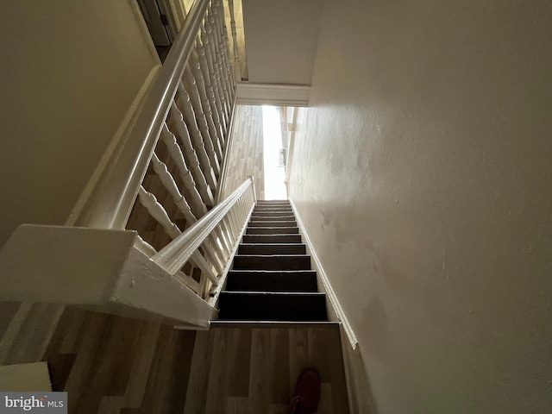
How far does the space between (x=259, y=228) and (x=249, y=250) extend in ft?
2.63

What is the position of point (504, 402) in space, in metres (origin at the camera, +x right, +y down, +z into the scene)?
(0.35, 0.30, 0.36)

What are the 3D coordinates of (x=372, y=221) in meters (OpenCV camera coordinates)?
(0.34, 0.05, 0.82)

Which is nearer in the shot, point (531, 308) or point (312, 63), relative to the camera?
point (531, 308)

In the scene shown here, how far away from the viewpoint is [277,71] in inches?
101

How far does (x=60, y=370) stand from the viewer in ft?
3.42

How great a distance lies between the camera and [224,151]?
2.09 metres

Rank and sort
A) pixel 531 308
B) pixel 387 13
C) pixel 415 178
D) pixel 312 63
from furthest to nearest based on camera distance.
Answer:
pixel 312 63 → pixel 387 13 → pixel 415 178 → pixel 531 308

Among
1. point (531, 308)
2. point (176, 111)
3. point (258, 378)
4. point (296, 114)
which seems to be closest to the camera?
point (531, 308)

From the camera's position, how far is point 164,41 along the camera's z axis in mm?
2576

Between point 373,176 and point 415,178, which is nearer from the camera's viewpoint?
point 415,178

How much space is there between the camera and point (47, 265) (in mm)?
372

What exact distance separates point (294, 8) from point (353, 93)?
1475 mm

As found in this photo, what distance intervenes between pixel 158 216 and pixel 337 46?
139 cm

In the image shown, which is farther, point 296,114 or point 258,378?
point 296,114

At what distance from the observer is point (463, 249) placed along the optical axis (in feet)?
1.38

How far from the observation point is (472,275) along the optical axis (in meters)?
0.40

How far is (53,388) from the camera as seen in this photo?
3.27 ft

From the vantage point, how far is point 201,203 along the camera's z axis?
1396 mm

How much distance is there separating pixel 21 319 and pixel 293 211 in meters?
3.45

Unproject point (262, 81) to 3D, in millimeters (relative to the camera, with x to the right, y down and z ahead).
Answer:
(-152, -1424, 2656)

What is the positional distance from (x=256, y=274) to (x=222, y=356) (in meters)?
0.73

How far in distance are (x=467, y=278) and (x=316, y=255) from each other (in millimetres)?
1492
